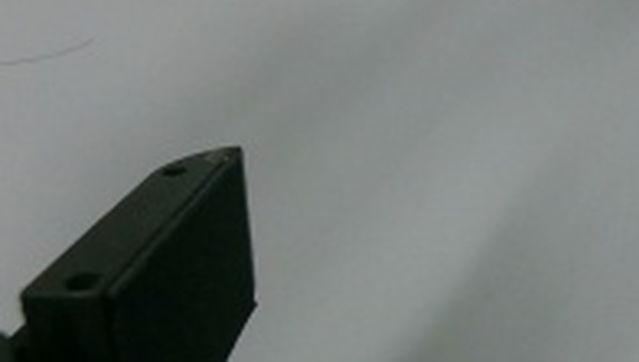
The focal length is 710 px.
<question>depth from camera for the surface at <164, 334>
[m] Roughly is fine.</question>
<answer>0.08 m, roughly.</answer>
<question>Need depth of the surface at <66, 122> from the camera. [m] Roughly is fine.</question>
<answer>It's about 0.19 m away.</answer>
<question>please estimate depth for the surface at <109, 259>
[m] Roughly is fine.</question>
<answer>It's 0.07 m away.</answer>
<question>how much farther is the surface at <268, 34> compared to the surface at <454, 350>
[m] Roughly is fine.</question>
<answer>Depth difference is 0.05 m.</answer>
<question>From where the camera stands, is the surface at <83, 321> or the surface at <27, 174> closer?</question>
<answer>The closer one is the surface at <83, 321>.</answer>
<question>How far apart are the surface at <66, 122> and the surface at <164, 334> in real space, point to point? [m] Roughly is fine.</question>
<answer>About 0.13 m.</answer>
